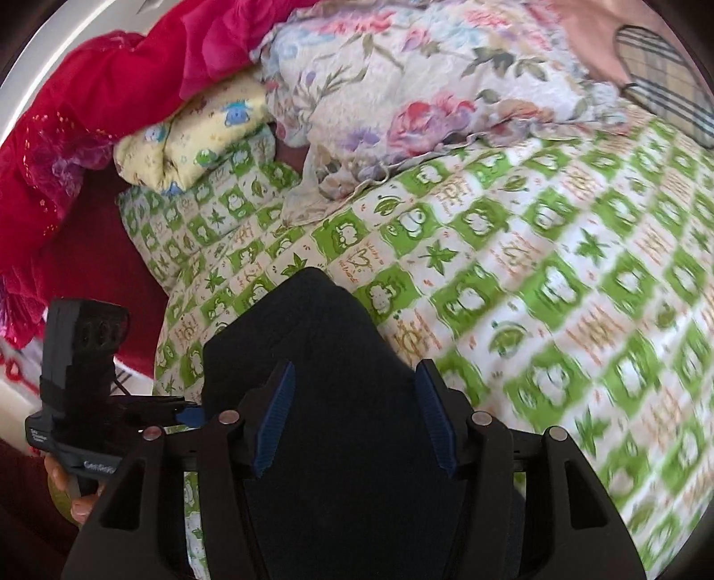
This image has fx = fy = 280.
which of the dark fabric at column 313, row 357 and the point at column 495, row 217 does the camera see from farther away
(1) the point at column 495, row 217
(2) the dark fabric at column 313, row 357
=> (1)
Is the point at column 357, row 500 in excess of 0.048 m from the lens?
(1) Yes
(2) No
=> (1)
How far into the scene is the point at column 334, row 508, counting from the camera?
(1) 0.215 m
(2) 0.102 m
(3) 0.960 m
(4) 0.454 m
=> (2)
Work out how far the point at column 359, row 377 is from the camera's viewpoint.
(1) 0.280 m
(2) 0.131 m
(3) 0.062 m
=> (2)
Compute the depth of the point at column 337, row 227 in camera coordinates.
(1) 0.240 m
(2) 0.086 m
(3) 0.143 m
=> (1)
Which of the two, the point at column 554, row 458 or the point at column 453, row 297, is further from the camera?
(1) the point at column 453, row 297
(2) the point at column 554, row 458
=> (1)
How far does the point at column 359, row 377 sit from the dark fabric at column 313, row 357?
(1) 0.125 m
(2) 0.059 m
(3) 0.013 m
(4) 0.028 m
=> (4)
